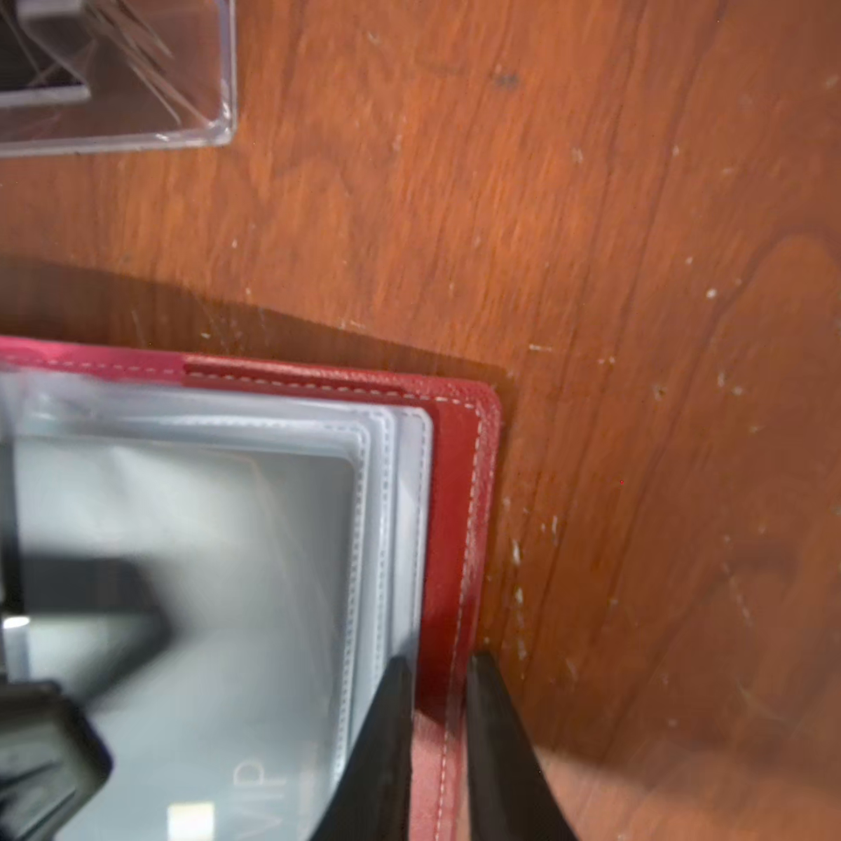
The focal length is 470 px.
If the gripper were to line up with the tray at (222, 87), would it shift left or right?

Left

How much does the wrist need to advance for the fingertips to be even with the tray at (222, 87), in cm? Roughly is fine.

~4 cm

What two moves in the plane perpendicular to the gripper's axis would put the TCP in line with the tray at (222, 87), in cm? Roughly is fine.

Left by 4 cm / up by 10 cm

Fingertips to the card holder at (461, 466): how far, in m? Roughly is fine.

~0.04 m

